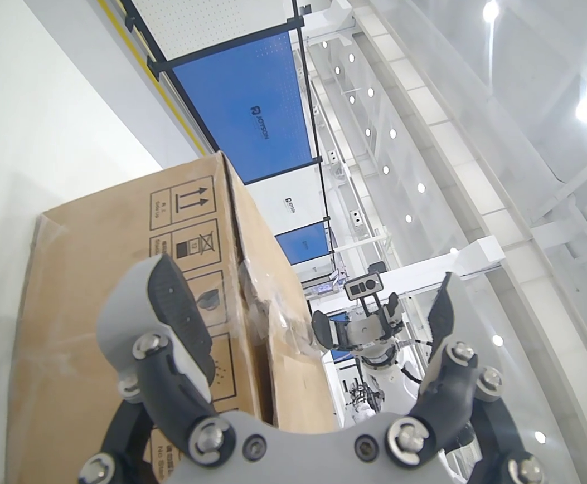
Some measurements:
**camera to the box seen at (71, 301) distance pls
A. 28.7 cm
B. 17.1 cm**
B. 17.1 cm

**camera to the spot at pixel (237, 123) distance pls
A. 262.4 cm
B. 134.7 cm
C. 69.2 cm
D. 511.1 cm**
A. 262.4 cm

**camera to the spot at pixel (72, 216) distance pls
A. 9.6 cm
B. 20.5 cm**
B. 20.5 cm

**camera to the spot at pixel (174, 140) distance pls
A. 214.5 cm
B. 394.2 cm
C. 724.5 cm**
A. 214.5 cm

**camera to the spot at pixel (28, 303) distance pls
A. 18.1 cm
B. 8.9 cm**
A. 18.1 cm

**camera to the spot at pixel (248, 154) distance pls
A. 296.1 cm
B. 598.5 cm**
A. 296.1 cm

